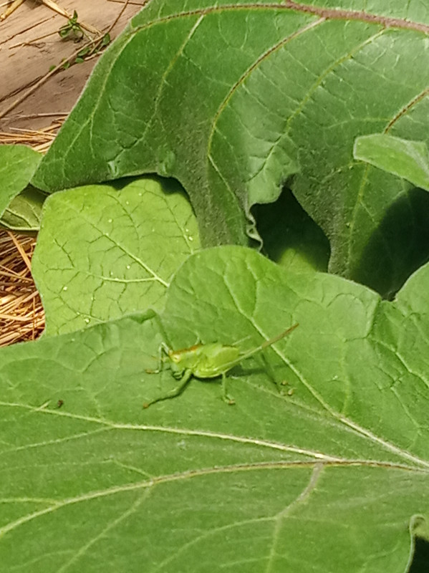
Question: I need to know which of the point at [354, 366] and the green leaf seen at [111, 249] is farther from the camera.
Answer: the green leaf seen at [111, 249]

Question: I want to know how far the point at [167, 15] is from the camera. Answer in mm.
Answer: 281 millimeters

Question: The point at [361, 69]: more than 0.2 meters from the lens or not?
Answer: yep

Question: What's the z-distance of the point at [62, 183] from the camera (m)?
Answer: 0.318 meters

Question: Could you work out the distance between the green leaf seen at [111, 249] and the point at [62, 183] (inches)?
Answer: 1.0 inches

